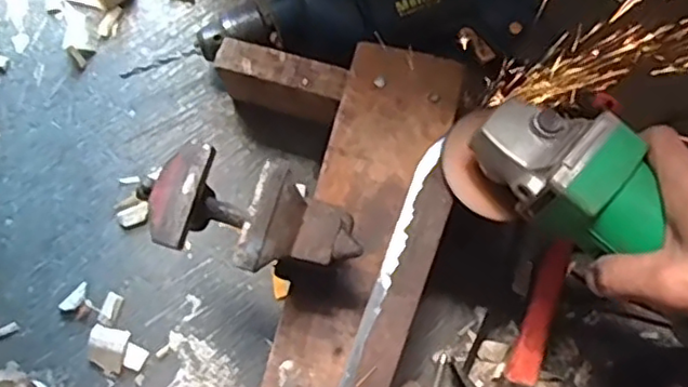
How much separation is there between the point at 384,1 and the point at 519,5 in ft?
0.365

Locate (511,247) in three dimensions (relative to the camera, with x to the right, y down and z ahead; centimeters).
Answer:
(14.0, 4.5, 56.3)

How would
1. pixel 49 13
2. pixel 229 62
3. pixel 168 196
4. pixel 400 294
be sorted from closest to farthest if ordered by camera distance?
pixel 168 196
pixel 400 294
pixel 229 62
pixel 49 13

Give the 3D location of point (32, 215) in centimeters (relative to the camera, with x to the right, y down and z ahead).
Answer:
(-25.8, 1.8, 55.6)

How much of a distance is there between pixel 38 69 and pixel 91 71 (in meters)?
0.045

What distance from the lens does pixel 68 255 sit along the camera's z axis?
551 millimetres

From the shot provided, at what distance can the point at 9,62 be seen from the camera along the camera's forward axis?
0.579 m

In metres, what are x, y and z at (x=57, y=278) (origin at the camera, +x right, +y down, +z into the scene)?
(-0.234, 0.069, 0.549)

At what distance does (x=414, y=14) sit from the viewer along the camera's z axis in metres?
0.537

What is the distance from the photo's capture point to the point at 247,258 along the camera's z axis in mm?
369

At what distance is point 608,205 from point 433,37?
0.740 feet

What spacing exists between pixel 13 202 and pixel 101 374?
161 mm

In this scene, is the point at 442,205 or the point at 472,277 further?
the point at 472,277

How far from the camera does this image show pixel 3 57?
22.83 inches

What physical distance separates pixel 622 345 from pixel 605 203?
0.233m

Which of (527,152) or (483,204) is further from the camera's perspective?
(483,204)

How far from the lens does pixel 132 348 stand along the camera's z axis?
537mm

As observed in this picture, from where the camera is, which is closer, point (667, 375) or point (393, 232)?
point (393, 232)

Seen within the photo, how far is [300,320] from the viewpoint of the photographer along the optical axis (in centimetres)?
43.9

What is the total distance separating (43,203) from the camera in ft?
1.831

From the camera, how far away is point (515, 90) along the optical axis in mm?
486

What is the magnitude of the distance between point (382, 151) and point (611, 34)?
225 mm

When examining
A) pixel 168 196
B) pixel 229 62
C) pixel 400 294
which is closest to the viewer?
pixel 168 196
